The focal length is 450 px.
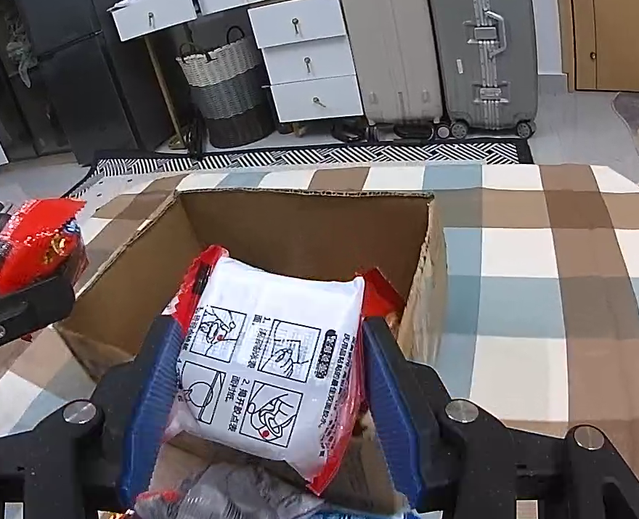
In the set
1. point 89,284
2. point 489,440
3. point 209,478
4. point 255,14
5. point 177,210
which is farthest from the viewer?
point 255,14

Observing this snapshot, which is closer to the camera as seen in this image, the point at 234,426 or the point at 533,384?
the point at 234,426

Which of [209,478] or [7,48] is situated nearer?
[209,478]

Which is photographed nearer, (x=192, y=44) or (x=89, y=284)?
(x=89, y=284)

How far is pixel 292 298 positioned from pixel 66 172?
2861 millimetres

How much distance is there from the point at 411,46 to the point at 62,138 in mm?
2226

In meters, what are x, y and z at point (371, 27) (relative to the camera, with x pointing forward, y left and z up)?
(1.589, -0.226, 0.910)

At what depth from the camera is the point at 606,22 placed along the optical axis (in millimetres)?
1725

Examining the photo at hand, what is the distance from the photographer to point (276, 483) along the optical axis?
0.230 metres

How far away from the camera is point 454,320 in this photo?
34.7 cm

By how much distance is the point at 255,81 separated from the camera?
2066 millimetres

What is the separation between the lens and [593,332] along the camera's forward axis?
30.0cm

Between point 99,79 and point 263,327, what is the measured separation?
2383 mm

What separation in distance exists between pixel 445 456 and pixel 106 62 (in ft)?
7.778

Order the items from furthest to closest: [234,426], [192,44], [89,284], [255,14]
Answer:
1. [192,44]
2. [255,14]
3. [89,284]
4. [234,426]

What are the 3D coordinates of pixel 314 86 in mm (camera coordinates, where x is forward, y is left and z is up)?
(1845, 10, 754)

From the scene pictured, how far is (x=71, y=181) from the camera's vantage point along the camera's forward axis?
2.295 metres

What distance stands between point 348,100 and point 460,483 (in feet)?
6.324

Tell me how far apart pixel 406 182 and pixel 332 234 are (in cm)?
23.2

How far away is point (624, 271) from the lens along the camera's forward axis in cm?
33.7

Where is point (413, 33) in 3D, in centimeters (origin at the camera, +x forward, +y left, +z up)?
(158.6, -39.6, 88.3)

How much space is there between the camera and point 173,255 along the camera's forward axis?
0.358m

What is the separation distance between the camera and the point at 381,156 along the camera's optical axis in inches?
70.31
